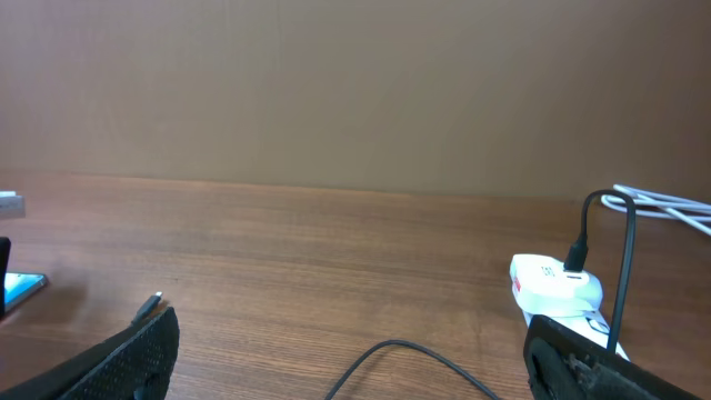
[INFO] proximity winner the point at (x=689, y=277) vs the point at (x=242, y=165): point at (x=689, y=277)
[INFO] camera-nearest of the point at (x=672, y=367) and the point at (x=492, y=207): point at (x=672, y=367)
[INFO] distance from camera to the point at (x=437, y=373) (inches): 11.7
